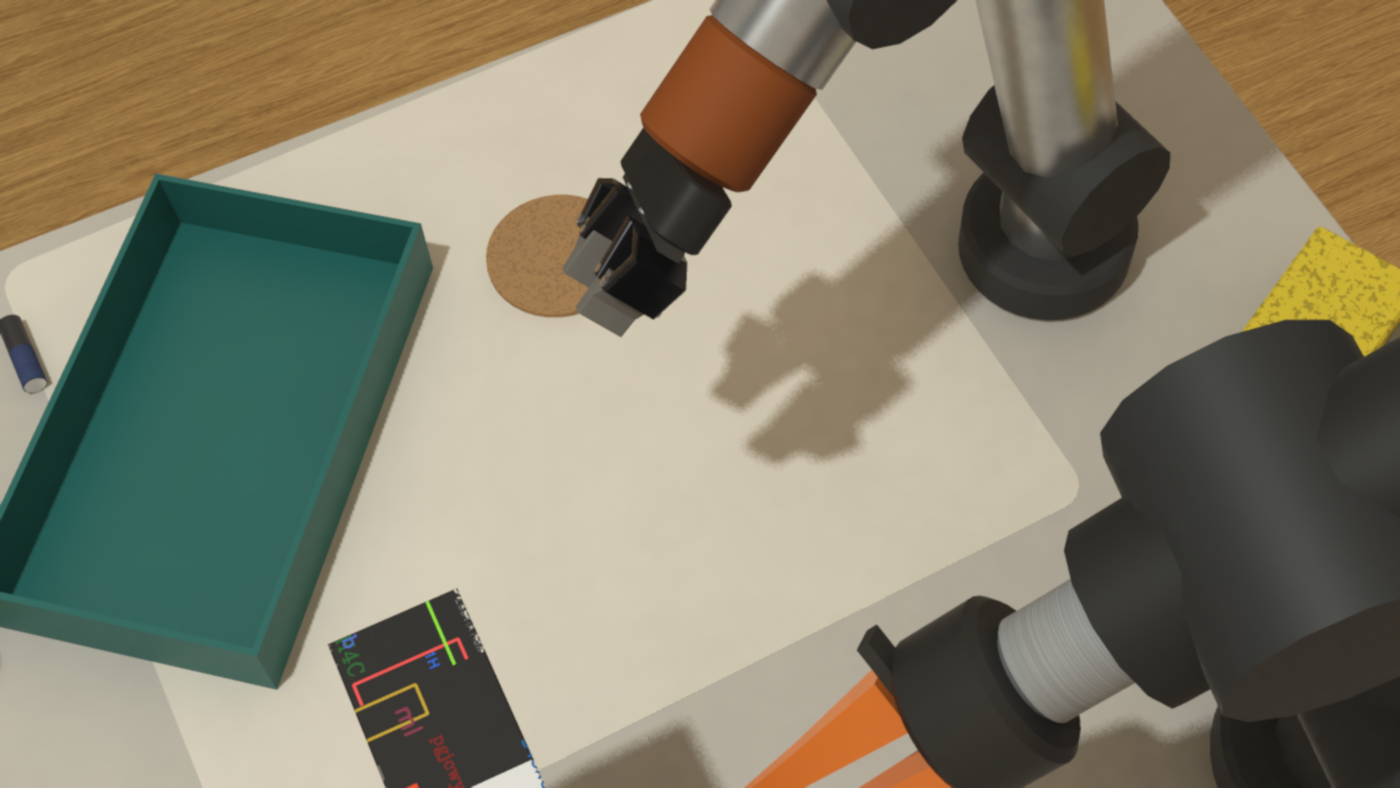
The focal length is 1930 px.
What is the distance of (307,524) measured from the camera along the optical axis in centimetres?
103.5

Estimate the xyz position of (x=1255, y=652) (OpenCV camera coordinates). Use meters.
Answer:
(0.183, 0.085, 0.637)

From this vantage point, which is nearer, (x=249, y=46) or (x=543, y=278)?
(x=543, y=278)

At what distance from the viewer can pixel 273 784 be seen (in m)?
1.012

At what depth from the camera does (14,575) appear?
42.06 inches

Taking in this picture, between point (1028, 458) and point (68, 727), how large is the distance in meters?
0.546

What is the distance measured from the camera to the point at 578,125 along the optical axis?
1220mm

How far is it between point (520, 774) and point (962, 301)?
20.72 inches

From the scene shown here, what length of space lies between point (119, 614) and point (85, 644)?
24 millimetres

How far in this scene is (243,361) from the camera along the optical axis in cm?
113.8

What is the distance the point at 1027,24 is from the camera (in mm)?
894

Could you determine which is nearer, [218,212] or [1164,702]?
[1164,702]

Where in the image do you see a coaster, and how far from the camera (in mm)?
(537, 256), 1167 mm

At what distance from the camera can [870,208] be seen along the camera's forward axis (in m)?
1.181

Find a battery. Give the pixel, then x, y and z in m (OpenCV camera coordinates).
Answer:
(22, 354), at (-0.397, -0.023, 1.132)

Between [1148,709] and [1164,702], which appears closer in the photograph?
[1164,702]

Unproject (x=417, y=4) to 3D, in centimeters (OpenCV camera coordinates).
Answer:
(-36.4, -50.2, 248.9)

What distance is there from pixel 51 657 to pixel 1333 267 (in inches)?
29.58

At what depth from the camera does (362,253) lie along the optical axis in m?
1.168
